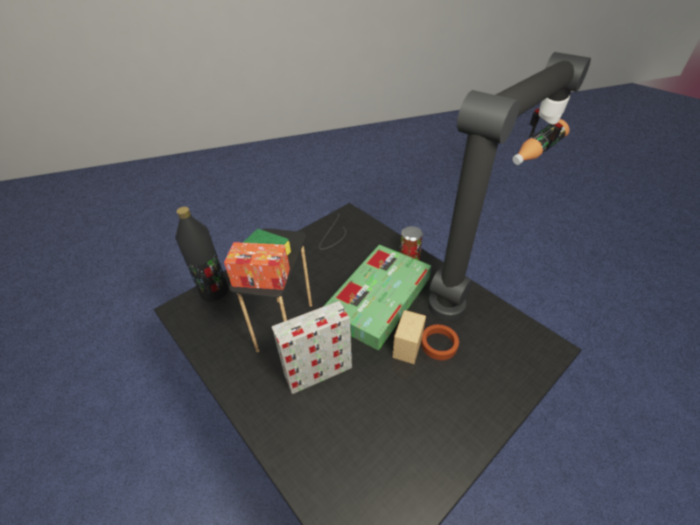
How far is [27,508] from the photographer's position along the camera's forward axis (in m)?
1.421

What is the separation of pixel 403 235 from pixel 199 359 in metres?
0.683

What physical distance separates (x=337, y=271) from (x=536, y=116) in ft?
2.536

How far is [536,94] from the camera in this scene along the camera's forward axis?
0.843m

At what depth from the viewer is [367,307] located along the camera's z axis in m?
1.103

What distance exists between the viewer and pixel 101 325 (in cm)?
201.4

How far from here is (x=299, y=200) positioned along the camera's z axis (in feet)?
9.048

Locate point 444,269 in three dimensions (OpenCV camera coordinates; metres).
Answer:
(0.250, 0.017, 1.044)

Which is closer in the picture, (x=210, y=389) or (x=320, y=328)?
(x=320, y=328)

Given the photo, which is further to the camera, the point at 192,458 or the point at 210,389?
the point at 192,458

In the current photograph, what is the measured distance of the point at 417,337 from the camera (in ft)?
3.217

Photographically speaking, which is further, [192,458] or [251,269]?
[192,458]

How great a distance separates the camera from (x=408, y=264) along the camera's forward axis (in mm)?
1222

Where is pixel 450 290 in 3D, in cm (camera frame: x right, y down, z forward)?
(27.0, 7.7, 106.7)

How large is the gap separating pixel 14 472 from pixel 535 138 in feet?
7.307

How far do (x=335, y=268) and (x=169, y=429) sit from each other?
1.008m

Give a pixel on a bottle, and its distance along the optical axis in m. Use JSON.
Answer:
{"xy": [539, 143], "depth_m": 1.239}

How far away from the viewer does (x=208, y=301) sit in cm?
120.8

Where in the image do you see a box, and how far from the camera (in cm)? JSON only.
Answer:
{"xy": [314, 346], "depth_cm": 89.5}
